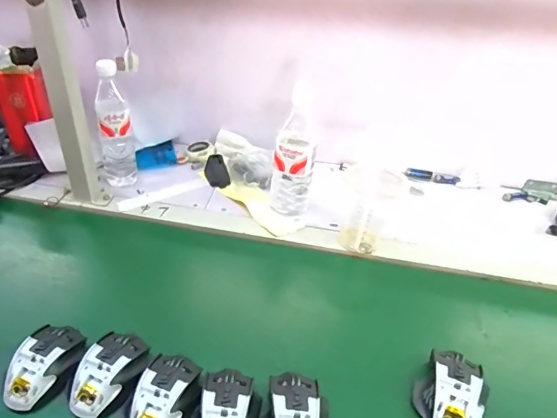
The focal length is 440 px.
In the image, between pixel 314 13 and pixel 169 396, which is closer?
pixel 169 396

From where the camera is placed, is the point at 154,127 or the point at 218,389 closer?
the point at 218,389

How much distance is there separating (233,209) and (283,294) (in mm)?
182

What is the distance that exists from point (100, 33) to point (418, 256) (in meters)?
0.68

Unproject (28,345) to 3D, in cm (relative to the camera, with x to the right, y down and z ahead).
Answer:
(-30.7, 16.7, 48.4)

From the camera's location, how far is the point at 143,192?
831 mm

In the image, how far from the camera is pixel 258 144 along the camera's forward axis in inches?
38.50

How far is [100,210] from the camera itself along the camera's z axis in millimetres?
781

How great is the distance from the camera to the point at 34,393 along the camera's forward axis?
1.478ft

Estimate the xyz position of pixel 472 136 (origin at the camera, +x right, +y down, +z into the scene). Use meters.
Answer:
(0.368, -0.133, 0.935)

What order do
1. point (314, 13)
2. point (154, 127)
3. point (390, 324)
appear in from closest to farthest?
point (390, 324) → point (314, 13) → point (154, 127)

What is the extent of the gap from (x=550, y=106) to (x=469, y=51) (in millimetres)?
182

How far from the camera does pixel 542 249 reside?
811 mm

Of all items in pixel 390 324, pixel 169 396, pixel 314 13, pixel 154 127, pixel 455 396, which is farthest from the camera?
pixel 154 127

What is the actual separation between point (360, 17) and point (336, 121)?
0.18 metres

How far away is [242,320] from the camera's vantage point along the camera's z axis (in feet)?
2.62

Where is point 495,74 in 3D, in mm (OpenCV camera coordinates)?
(380, -235, 886)

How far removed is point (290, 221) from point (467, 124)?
418mm

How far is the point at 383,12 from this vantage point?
820 millimetres

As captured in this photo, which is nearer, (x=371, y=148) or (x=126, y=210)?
(x=126, y=210)

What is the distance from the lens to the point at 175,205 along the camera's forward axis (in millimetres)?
805

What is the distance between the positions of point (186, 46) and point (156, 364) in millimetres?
608

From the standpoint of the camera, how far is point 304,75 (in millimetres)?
881
